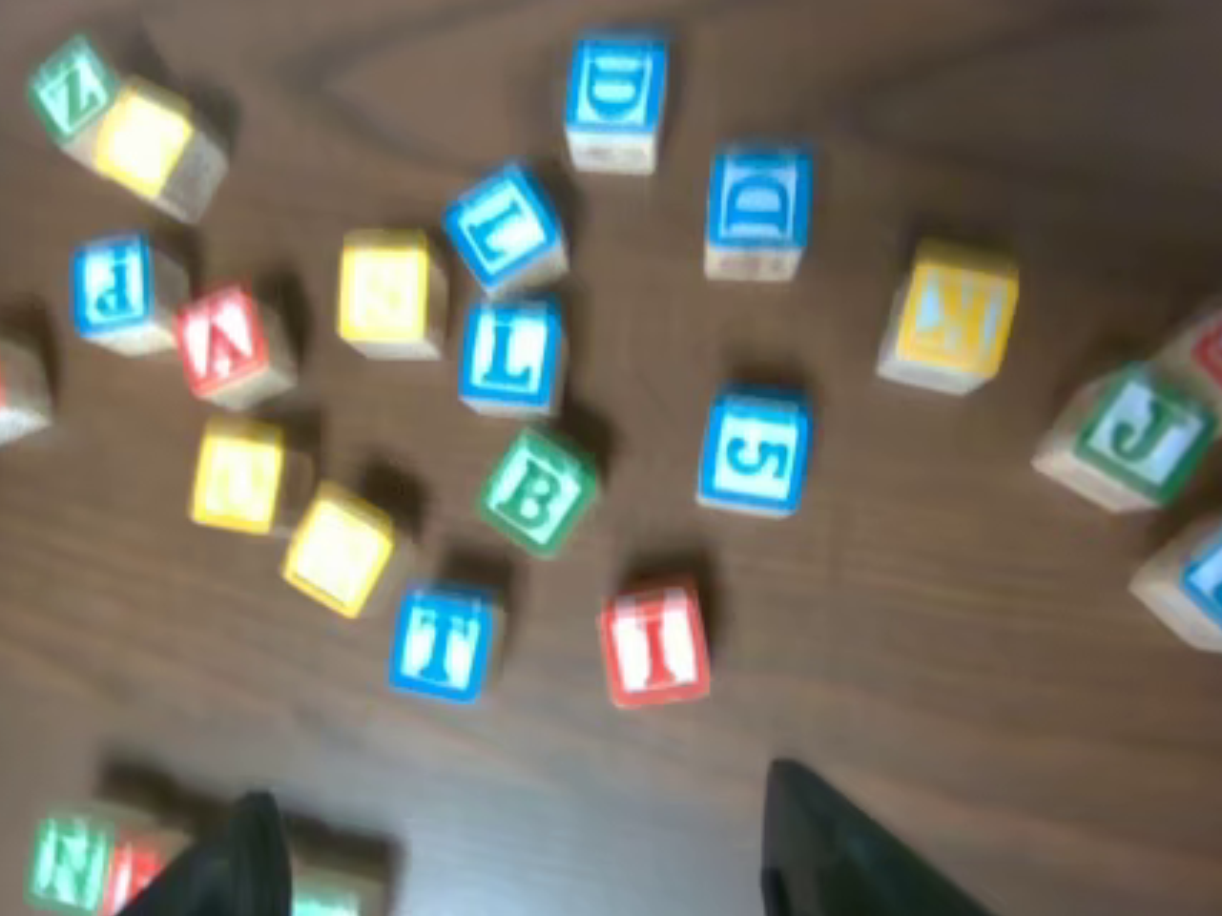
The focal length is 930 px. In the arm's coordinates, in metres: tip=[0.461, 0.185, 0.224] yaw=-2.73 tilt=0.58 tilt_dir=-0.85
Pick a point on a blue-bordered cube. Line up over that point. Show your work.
Blue-bordered cube: at (613, 81)
Where the gripper would land: (619, 695)
Gap right in the picture: about 0.000 m
Gap up in the picture: about 0.197 m
Picture right, in the arm's axes = (cos(yaw), sin(yaw)) = (cos(-2.73), sin(-2.73)) = (-0.916, -0.400)
Picture up, in the arm's axes = (-sin(yaw), cos(yaw)) = (0.400, -0.916)
Move = gap right * picture right + gap up * picture up = 0.000 * (-0.916, -0.400) + 0.197 * (0.400, -0.916) = (0.079, -0.180) m
Target = tip + move = (0.461, 0.185) + (0.079, -0.180) = (0.540, 0.005) m
Distance to move = sqrt(0.079^2 + (-0.180)^2) = 0.197 m
Lined up to begin with (within 0.02 m)? 0.197 >= 0.02, so no
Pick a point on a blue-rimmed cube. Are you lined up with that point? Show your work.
Blue-rimmed cube: at (762, 184)
Where the gripper would land: (619, 695)
Gap right in the picture: about 0.045 m
Gap up in the picture: about 0.159 m
Picture right, in the arm's axes = (cos(yaw), sin(yaw)) = (cos(-2.73), sin(-2.73)) = (-0.916, -0.400)
Picture up, in the arm's axes = (-sin(yaw), cos(yaw)) = (0.400, -0.916)
Move = gap right * picture right + gap up * picture up = 0.045 * (-0.916, -0.400) + 0.159 * (0.400, -0.916) = (0.022, -0.164) m
Target = tip + move = (0.461, 0.185) + (0.022, -0.164) = (0.483, 0.021) m
Distance to move = sqrt(0.022^2 + (-0.164)^2) = 0.165 m
Lined up (within 0.02 m)? 0.165 >= 0.02, so no
